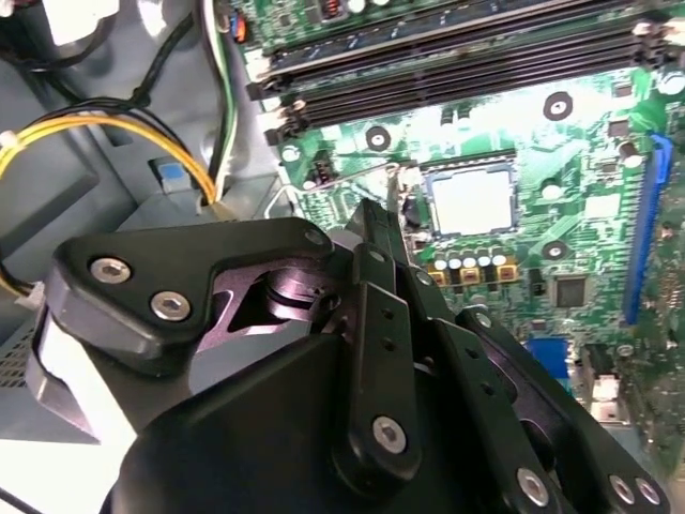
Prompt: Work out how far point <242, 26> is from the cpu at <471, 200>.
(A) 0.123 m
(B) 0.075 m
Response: A

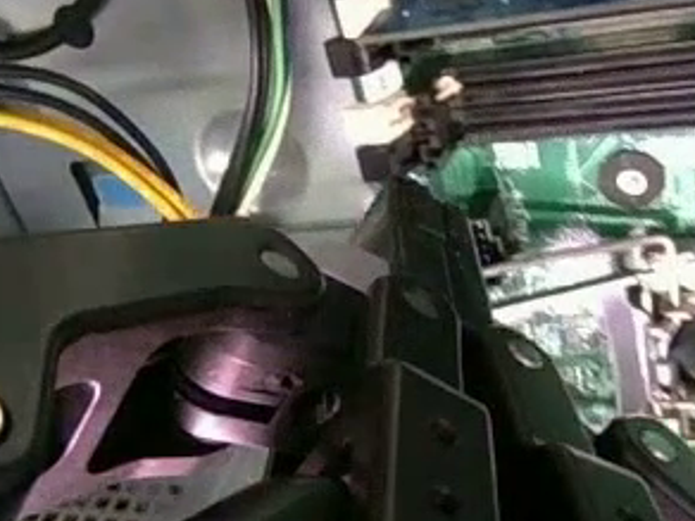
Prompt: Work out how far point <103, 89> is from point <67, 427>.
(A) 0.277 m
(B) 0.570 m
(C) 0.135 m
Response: C

